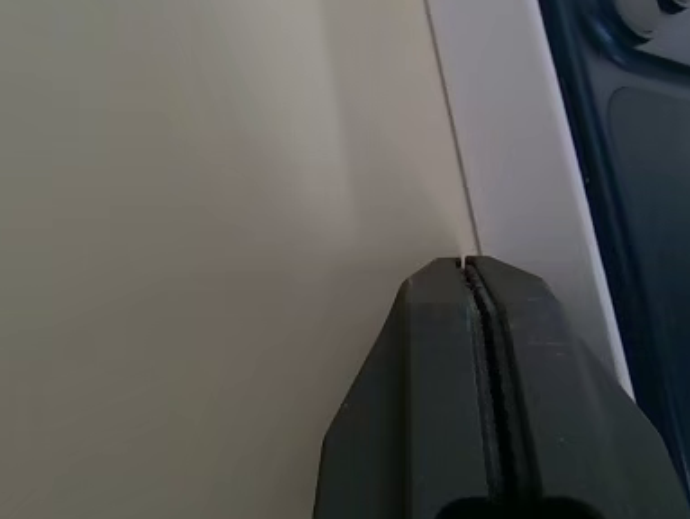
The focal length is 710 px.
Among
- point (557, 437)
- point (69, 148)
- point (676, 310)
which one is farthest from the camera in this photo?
point (676, 310)

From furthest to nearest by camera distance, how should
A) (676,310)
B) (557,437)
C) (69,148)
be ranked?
(676,310) → (69,148) → (557,437)

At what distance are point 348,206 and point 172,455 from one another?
0.135ft

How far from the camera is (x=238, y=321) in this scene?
0.288 ft

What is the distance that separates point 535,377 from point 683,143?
7.2cm

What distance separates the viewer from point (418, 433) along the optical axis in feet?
0.206

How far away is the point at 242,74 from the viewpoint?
0.097m

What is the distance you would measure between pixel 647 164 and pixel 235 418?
73 mm

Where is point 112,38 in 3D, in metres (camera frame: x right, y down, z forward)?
(-0.028, -0.027, 0.088)

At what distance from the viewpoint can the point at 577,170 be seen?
0.102 meters

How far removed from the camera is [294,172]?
9.8 cm

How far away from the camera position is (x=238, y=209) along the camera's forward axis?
0.300 feet

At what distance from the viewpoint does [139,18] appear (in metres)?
0.091

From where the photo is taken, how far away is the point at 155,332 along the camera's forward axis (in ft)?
0.271

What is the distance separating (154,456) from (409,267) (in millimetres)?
44

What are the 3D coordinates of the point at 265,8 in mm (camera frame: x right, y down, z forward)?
(-11, -37, 102)

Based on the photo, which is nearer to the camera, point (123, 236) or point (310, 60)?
point (123, 236)

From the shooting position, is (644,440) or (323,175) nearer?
(644,440)

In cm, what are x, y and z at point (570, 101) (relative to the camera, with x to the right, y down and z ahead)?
(3.5, -2.4, 10.6)

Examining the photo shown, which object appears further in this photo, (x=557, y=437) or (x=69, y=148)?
(x=69, y=148)

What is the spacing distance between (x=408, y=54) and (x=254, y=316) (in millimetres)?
54

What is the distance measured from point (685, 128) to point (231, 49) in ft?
0.258

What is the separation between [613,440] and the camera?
6.2 cm
